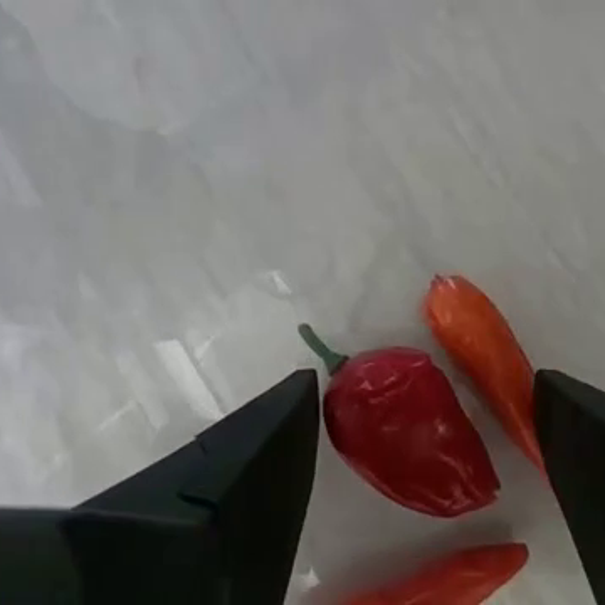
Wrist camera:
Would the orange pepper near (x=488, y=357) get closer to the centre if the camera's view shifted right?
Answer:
yes
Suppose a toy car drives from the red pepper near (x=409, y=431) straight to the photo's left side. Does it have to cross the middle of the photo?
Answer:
yes
